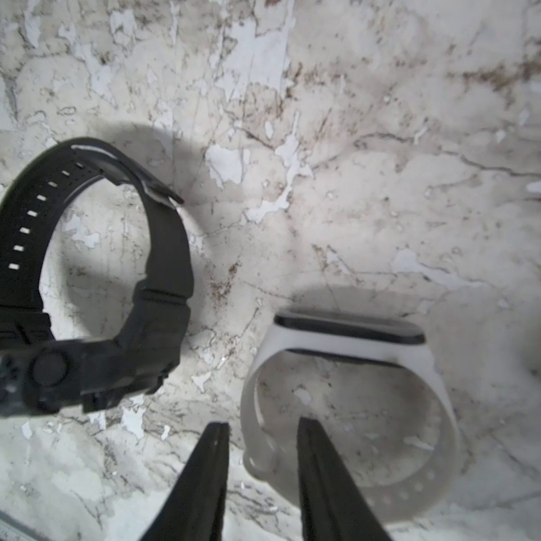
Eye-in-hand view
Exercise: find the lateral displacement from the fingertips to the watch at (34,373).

0.055 m left

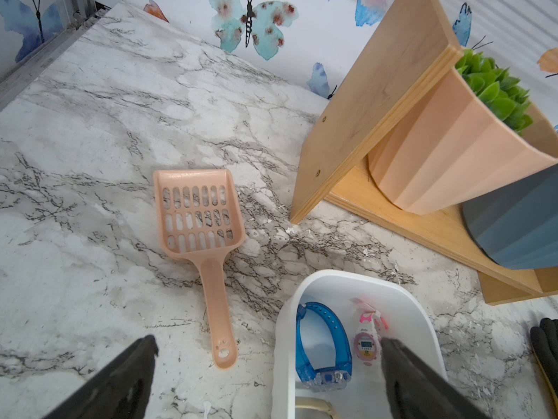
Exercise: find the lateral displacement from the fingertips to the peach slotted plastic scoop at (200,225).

0.075 m left

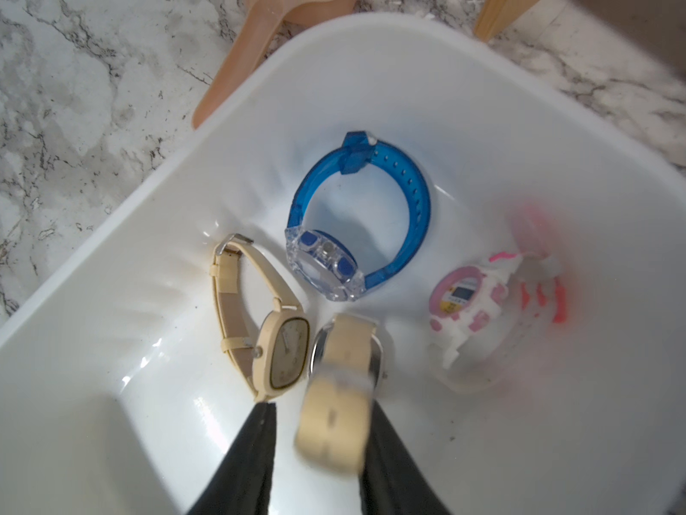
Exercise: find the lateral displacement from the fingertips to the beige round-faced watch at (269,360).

0.015 m left

